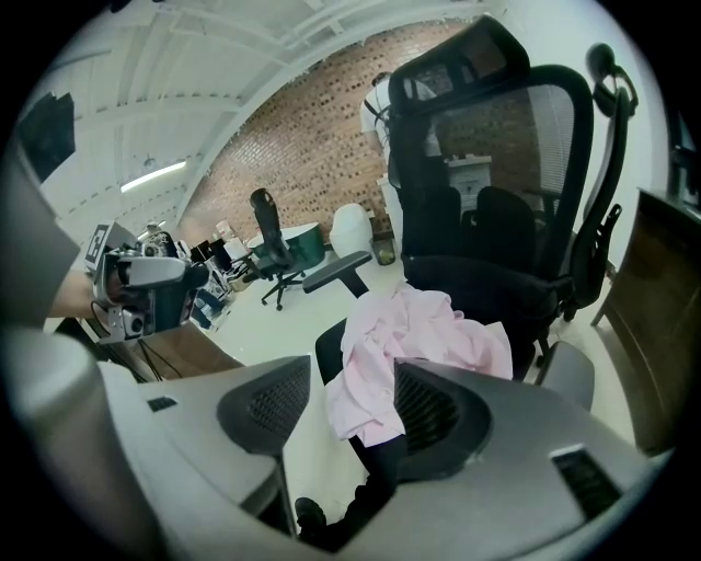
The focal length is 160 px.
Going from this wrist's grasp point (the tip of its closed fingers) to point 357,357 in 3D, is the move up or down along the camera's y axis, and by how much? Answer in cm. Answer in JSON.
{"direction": "down", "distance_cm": 12.6}

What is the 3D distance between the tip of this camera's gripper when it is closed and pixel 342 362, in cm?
36.6

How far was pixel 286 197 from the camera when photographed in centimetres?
227.0

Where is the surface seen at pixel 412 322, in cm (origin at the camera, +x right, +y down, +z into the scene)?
(13.5, 10.2, 34.7)

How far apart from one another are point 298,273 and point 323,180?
1256mm

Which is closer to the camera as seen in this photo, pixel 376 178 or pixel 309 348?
pixel 309 348

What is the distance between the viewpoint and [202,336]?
537mm

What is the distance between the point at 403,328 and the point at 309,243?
1981 millimetres

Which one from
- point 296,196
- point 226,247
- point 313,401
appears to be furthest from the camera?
point 226,247

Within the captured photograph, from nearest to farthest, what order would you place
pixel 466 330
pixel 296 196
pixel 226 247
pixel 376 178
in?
pixel 466 330 → pixel 376 178 → pixel 296 196 → pixel 226 247

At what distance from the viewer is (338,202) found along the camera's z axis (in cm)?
206.9

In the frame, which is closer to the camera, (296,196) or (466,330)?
(466,330)

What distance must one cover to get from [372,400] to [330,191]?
2.234m

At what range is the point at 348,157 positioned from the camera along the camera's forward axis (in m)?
1.675

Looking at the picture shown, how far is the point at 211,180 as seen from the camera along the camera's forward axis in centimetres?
245.5

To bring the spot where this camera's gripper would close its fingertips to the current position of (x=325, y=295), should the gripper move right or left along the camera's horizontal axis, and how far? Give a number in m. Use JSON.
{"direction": "left", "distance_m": 0.248}

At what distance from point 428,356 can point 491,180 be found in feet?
1.187

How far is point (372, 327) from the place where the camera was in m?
0.414

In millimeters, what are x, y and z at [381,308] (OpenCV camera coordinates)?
(83, 87, 445)

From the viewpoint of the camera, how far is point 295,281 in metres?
1.831

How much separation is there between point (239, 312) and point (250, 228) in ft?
5.971

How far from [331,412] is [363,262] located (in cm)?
42.8

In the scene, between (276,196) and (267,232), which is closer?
(267,232)

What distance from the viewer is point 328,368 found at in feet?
1.436

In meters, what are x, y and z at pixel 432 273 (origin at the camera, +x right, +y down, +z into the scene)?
(0.220, -0.010, 0.423)

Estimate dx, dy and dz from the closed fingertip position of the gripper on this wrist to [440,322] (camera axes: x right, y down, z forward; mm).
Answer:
(182, 37, 187)

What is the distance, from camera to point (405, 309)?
1.262 feet
